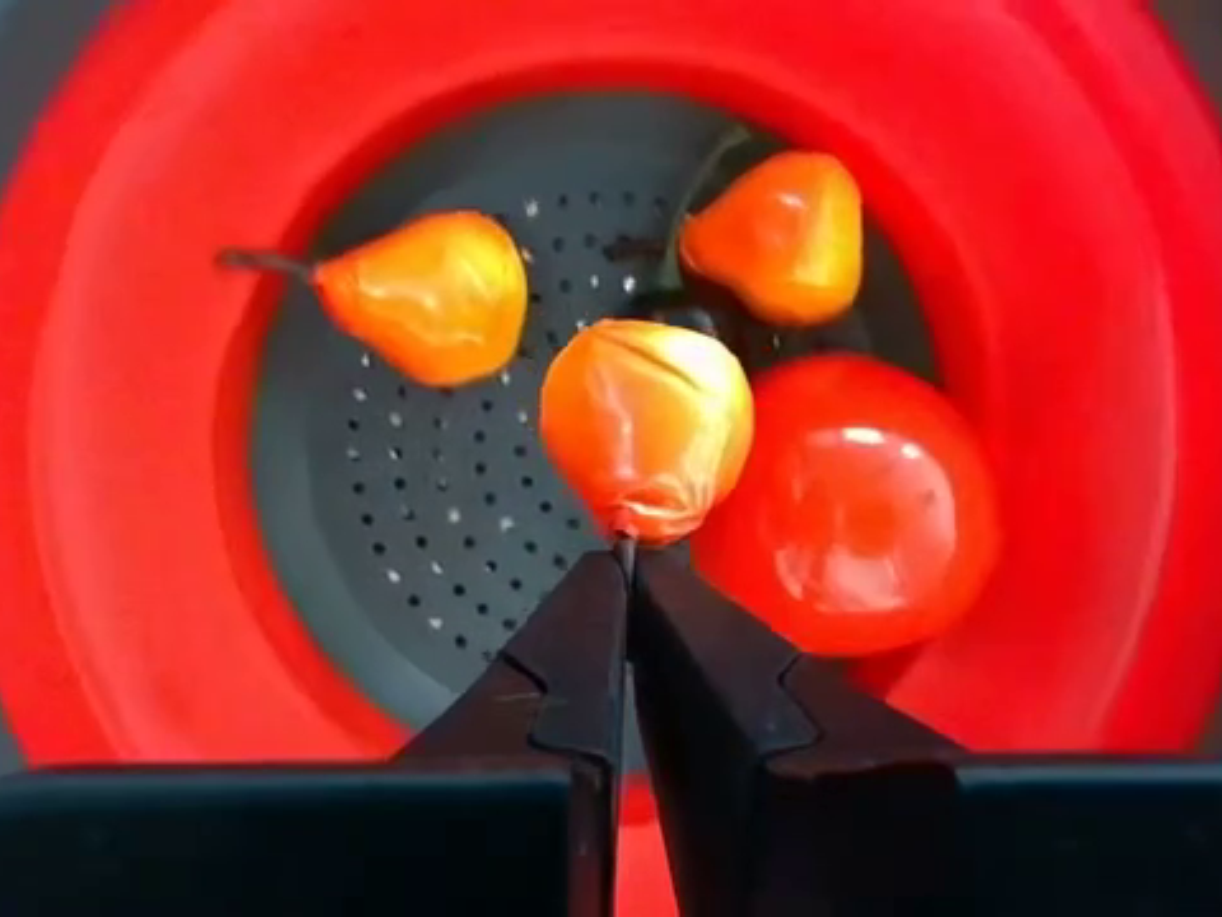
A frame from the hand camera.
Between the small orange fruit seen at x=642, y=424 and the red round fruit seen at x=859, y=520, what's the distance? A rough figure will do.
roughly 0.05 m
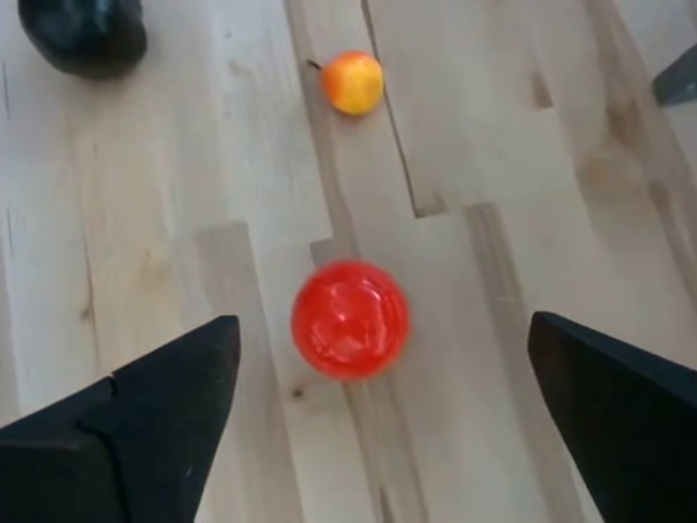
Between the small orange fruit seen at x=353, y=83 and the red apple seen at x=350, y=318, what's the distance? A rough figure will do.
roughly 0.12 m
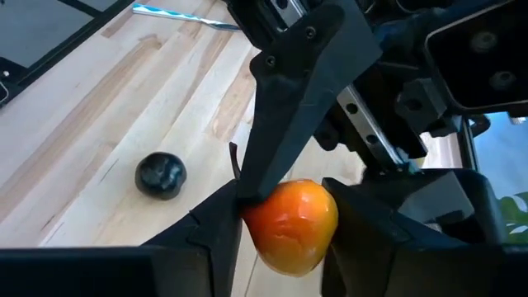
Between the small orange fruit seen at x=290, y=224 and the thin pale stick seen at x=177, y=16, what's the distance? A rough figure will do.
roughly 0.53 m
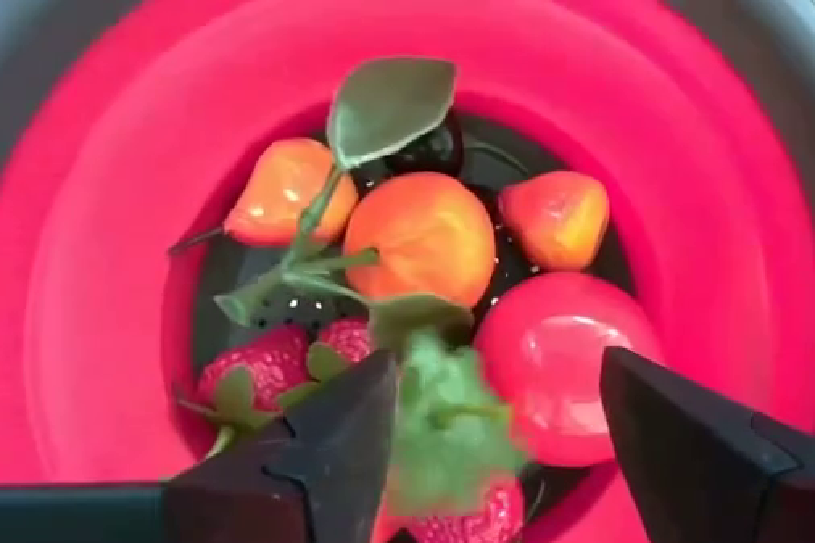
Between the blurred green-capped strawberry seen at x=463, y=482 and the red apple seen at x=553, y=358, what's the distance? A rough figure will do.
roughly 0.04 m
